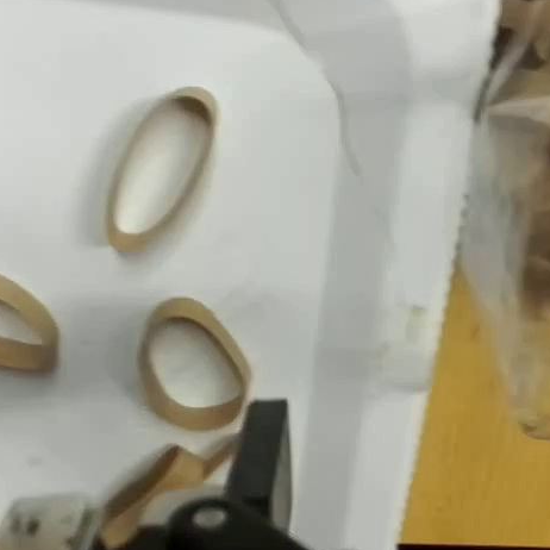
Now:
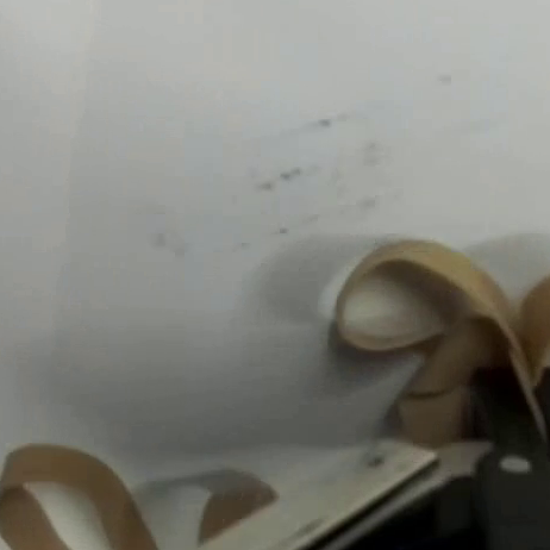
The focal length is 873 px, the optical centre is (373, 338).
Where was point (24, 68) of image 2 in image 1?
out of view
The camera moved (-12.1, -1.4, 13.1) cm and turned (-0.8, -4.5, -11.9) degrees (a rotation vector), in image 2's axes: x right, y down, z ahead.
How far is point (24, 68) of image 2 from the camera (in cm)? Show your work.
Same point in image 1: out of view, so can't triangulate
Depth ≈ 15.4 cm
